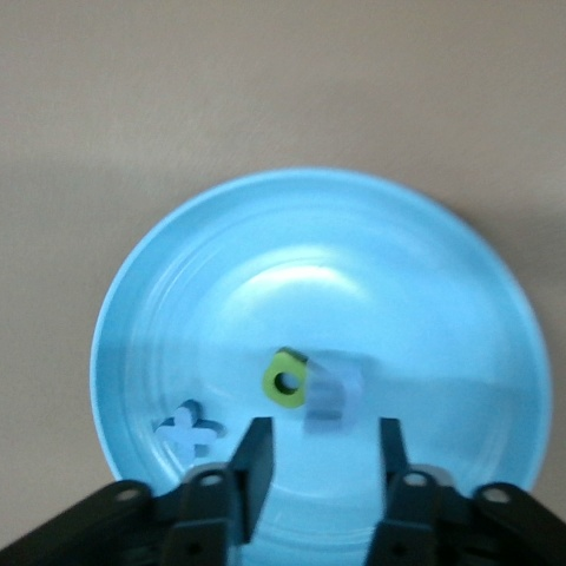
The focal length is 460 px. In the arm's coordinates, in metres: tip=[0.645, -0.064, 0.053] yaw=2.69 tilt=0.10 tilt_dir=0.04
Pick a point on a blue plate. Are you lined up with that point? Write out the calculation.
Blue plate: pixel (318, 262)
Spot straight below the gripper: (338, 411)
Error right in the image ≈ -0.008 m
Error up in the image ≈ 0.069 m
Image right, in the arm's axes = (cos(yaw), sin(yaw)) = (cos(2.69), sin(2.69)) = (-0.900, 0.436)
Image up, in the arm's axes = (-sin(yaw), cos(yaw)) = (-0.436, -0.900)
Move = error right × image right + error up × image up = -0.008 × (-0.900, 0.436) + 0.069 × (-0.436, -0.900) = (-0.023, -0.066) m
New position = tip + move = (0.645, -0.064) + (-0.023, -0.066) = (0.622, -0.130) m
Length of the move = √((-0.023)² + (-0.066)²) = 0.070 m
Lined up (within 0.02 m)? 0.070 ≥ 0.02, so no
